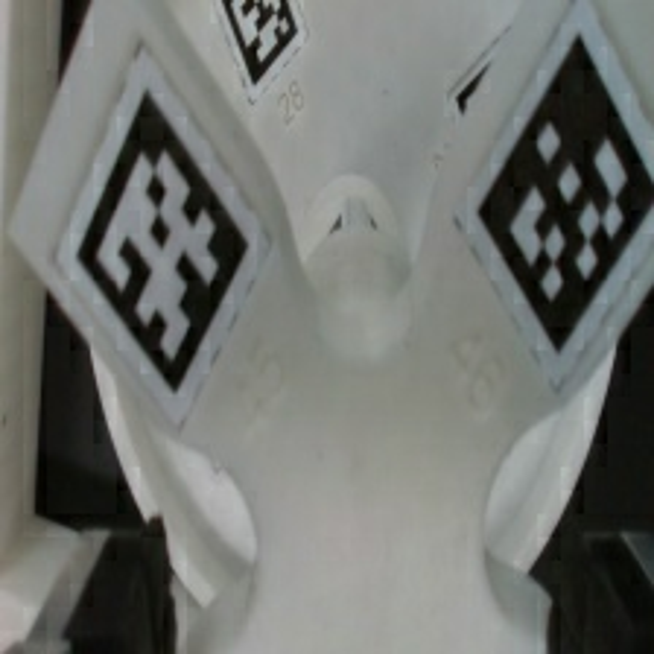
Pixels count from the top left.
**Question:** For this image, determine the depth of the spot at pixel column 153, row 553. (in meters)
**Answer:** In this image, the depth of the spot at pixel column 153, row 553 is roughly 0.07 m.

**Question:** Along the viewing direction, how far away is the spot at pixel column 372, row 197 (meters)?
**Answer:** In camera coordinates, the spot at pixel column 372, row 197 has a depth of 0.18 m.

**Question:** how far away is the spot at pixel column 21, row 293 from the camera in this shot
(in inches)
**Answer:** Looking through the camera, the spot at pixel column 21, row 293 is about 7 in away.

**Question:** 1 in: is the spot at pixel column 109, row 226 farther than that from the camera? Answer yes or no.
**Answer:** yes

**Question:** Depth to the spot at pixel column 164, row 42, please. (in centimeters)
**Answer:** The depth of the spot at pixel column 164, row 42 is 7 cm.

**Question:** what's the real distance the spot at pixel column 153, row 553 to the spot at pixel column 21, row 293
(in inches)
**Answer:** The spot at pixel column 153, row 553 and the spot at pixel column 21, row 293 sit about 5 in from each other.

